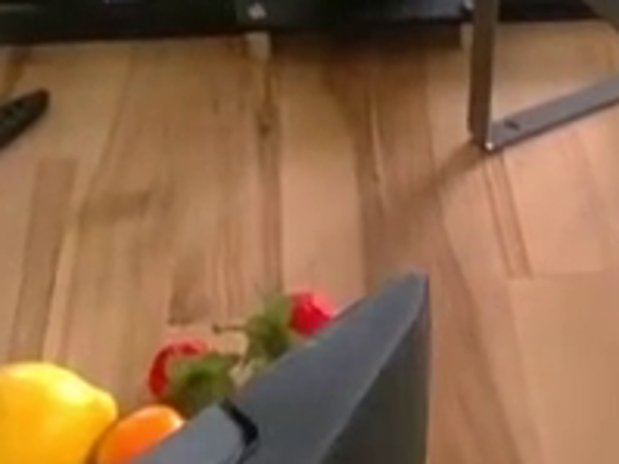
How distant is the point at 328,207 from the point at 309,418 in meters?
0.367

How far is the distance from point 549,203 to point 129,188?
180mm

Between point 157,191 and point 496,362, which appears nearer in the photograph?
point 496,362

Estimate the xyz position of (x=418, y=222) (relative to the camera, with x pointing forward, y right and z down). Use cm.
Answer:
(43.0, 4.7, -0.4)

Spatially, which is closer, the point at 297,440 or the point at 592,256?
the point at 297,440

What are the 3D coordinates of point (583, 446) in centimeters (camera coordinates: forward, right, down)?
(35.3, 9.7, 7.6)

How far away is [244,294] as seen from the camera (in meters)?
0.412

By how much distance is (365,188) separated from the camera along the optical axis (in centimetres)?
44.6

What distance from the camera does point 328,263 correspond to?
1.376ft

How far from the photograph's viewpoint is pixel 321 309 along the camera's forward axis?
372 millimetres

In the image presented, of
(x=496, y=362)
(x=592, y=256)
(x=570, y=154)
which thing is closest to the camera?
(x=496, y=362)

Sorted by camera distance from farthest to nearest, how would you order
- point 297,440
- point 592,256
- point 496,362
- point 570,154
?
1. point 570,154
2. point 592,256
3. point 496,362
4. point 297,440

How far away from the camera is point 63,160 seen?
46.8 cm

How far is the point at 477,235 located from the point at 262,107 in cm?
12.6

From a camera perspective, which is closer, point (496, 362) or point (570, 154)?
point (496, 362)

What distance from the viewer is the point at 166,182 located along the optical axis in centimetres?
45.5

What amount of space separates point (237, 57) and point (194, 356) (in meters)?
0.194

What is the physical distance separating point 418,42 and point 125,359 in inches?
8.65

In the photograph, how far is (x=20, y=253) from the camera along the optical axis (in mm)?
434

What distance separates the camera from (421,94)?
486mm

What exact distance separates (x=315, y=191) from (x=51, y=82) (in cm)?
14.6

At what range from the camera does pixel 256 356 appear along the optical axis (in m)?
0.366

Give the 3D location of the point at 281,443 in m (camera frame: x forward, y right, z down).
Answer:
(0.070, -0.001, 0.014)
